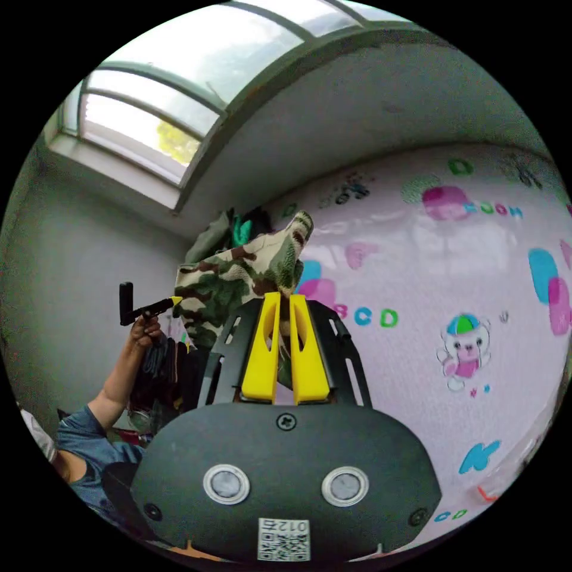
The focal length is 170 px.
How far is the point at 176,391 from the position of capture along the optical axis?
568mm

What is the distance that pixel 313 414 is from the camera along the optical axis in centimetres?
4.4

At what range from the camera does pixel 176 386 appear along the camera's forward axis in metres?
0.574

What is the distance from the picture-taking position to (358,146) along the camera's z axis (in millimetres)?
461

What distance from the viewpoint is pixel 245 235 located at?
2.440ft

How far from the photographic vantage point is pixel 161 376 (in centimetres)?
55.4

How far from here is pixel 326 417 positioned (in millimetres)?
43
